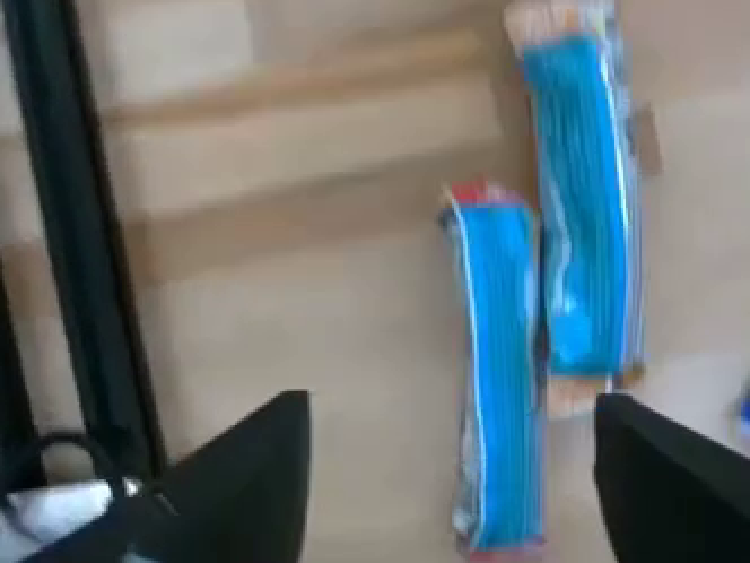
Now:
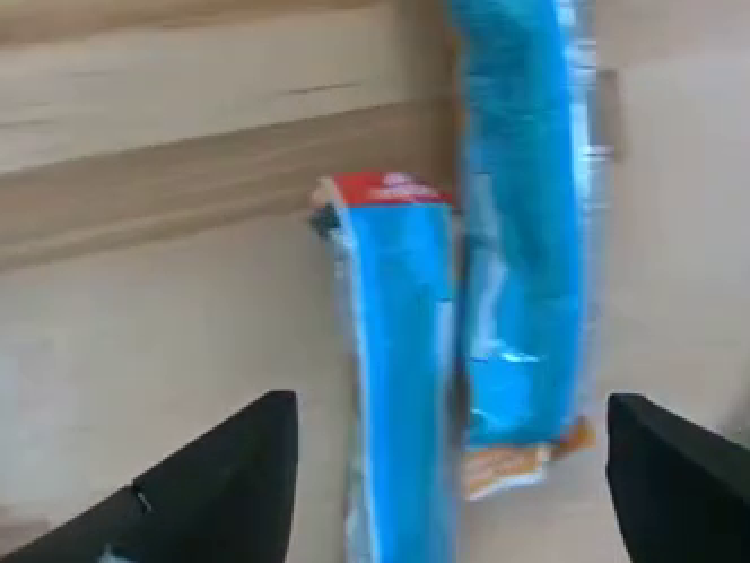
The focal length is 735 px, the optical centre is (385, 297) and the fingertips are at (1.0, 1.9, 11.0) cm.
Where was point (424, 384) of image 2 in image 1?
[516, 329]
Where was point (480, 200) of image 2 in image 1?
[553, 203]
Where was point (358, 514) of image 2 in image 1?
[470, 431]
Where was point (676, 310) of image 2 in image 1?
[709, 279]
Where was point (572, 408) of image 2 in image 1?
[628, 349]
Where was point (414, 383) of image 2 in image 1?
[509, 328]
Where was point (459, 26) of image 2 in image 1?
[532, 83]
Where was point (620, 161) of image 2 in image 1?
[657, 171]
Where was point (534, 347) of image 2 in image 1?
[594, 302]
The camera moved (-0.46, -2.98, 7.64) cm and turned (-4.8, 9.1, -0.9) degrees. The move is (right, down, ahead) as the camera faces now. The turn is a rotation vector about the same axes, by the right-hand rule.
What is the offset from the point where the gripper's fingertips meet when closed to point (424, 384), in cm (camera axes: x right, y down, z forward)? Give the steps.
Same point in image 1: (516, 329)
Lens distortion: small
With the camera's turn undone = (516, 329) rotated by (4.8, -9.1, 0.9) degrees = (398, 268)
Shift in y = 268 - 384 = -116 px
Pixels from centre = 268 - 297 = -29 px
Depth = (focal length * move down - pixels from centre * move ahead) / shift = (735 * (-2.98) - (-29) * 7.64) / (-116) = (-2190.3 - (-221.56)) / (-116) = -1968.74 / (-116) = 17.0 cm
Right of the camera = (x - centre x) * depth / focal length = (424 - 385) * 17.0 / 735 = 0.9 cm
Down from the camera = (y - centre y) * depth / focal length = (384 - 297) * 17.0 / 735 = 2.0 cm
Offset = (right, down, depth) - fingertips = (0.9, 2.0, 17.0) - (1.0, 1.9, 11.0) = (-0.1, 0.1, 6.0) cm
Between the fingers? no
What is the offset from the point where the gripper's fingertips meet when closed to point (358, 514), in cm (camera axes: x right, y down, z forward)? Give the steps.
Same point in image 1: (470, 431)
Lens distortion: small
With the camera's turn undone = (470, 431) rotated by (4.8, -9.1, 0.9) degrees = (351, 368)
Shift in y = 368 - 514 = -146 px
Pixels from centre = 368 - 297 = 71 px
Depth = (focal length * move down - pixels from centre * move ahead) / shift = (735 * (-2.98) - 71 * 7.64) / (-146) = (-2190.3 - 542.44) / (-146) = -2732.74 / (-146) = 18.7 cm
Right of the camera = (x - centre x) * depth / focal length = (358 - 385) * 18.7 / 735 = -0.7 cm
Down from the camera = (y - centre y) * depth / focal length = (514 - 297) * 18.7 / 735 = 5.5 cm
Offset = (right, down, depth) - fingertips = (-0.7, 5.5, 18.7) - (1.0, 1.9, 11.0) = (-1.7, 3.6, 7.7) cm
Between the fingers? no
